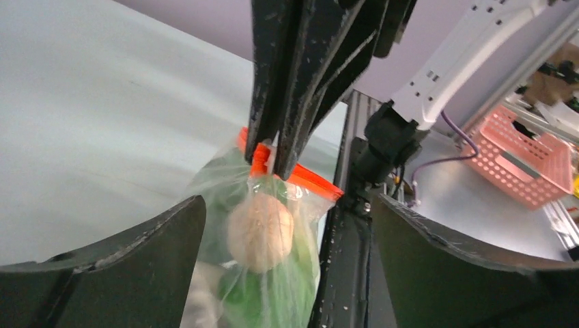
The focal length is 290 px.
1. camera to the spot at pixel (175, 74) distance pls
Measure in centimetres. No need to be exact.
The spot at pixel (175, 74) has a depth from the camera of 57 cm.
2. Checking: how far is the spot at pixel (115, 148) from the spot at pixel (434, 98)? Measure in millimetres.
The distance separating the spot at pixel (115, 148) and the spot at pixel (434, 98) is roughly 447 mm.
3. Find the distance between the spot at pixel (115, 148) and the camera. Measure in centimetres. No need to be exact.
From the viewpoint of this photo, the spot at pixel (115, 148) is 41 cm away.
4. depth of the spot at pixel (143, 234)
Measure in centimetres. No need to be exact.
The spot at pixel (143, 234) appears at a camera distance of 9 cm.
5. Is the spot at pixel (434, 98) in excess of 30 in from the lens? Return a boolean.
false
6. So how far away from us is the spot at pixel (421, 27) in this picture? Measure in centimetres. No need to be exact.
The z-distance from the camera to the spot at pixel (421, 27) is 64 cm.
